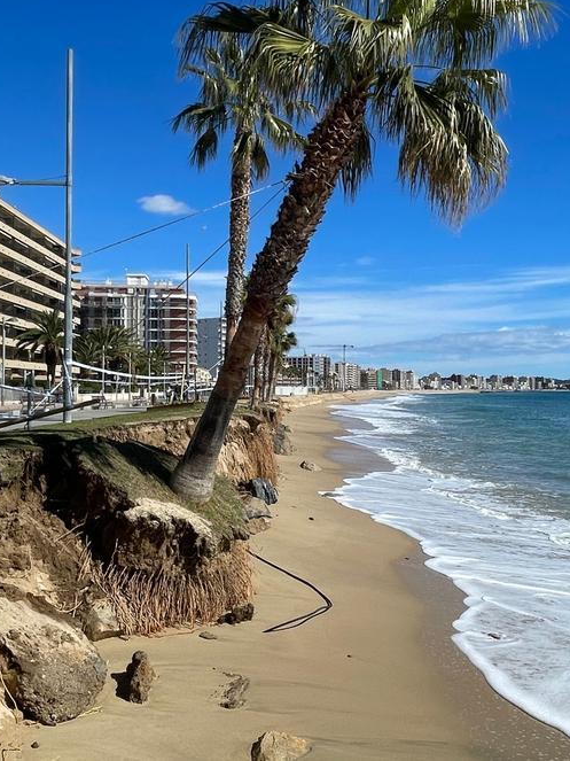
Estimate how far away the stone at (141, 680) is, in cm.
542.2
